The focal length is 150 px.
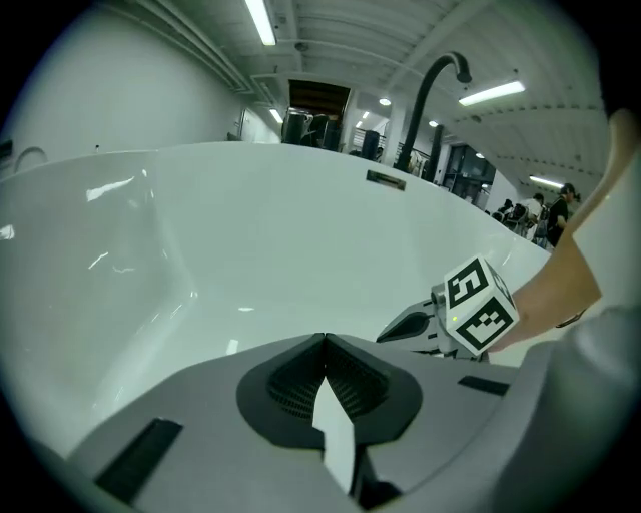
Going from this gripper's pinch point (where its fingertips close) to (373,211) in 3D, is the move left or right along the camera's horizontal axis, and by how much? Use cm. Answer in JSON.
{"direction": "right", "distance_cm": 12.1}

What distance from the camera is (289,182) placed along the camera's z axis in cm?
33.5

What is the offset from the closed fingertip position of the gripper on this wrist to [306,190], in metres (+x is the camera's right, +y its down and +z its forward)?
(-0.047, -0.218, 0.235)

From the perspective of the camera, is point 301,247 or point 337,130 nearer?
point 301,247

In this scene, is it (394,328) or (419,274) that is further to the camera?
(419,274)

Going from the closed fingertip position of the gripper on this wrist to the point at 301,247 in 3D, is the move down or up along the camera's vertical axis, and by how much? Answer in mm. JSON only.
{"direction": "up", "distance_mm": 82}

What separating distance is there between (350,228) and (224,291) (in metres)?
0.40

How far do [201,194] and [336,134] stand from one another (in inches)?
166.11

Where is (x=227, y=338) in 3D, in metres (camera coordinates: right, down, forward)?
(-0.258, 0.214, 0.344)

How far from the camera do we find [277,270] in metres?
0.40

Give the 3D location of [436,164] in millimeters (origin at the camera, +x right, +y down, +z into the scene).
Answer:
(340, -285, 352)

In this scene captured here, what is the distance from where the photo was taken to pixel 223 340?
0.34m

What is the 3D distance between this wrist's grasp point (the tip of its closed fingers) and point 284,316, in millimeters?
369

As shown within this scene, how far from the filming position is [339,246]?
1.302ft

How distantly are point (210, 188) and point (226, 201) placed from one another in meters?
0.06

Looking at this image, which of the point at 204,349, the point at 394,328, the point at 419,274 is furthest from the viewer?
the point at 419,274

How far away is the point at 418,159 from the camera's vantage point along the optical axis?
1903 millimetres

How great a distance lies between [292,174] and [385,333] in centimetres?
38.1

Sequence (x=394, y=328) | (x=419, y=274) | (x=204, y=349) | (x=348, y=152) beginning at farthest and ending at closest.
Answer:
(x=348, y=152)
(x=419, y=274)
(x=204, y=349)
(x=394, y=328)

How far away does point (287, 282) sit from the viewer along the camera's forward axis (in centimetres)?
41.8

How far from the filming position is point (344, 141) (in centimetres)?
277.2

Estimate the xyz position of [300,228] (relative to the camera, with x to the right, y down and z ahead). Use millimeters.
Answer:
(-56, -76, 374)

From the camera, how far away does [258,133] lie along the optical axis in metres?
3.95

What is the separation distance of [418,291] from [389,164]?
316.8 cm

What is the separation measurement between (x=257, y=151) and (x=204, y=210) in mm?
205

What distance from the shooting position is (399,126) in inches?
90.96
